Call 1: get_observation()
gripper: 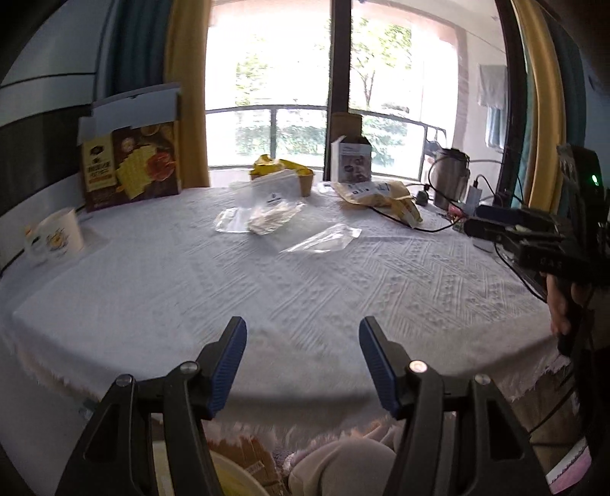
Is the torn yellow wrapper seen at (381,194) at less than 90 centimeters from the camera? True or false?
true

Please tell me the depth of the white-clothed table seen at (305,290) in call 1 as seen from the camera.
approx. 26.1 centimeters

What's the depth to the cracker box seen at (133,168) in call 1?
approx. 49.0 centimeters

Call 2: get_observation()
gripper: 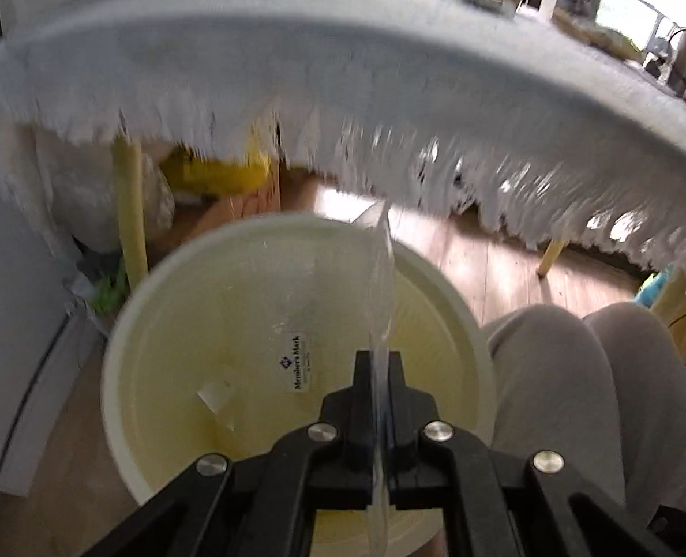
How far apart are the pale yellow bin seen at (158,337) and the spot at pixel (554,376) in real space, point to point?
approx. 29.2 centimeters

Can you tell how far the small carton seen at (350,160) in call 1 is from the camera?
approx. 55.1 centimeters

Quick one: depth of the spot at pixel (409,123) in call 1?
approx. 193.8 centimeters

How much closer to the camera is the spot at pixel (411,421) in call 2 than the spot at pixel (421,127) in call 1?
184.9 centimeters

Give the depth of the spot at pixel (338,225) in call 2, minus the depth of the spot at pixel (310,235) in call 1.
-13.2 centimeters

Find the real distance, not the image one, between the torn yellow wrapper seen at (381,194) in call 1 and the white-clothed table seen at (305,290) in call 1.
approx. 34.3 centimeters

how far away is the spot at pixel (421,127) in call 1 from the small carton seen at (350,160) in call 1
approx. 211.5 centimeters

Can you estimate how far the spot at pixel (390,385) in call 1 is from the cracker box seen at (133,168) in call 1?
approx. 71.6 centimeters

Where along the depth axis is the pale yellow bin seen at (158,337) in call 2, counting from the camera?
approx. 21.3 centimeters

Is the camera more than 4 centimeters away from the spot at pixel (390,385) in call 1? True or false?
true

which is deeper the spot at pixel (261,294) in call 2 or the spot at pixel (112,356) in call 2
the spot at pixel (261,294) in call 2

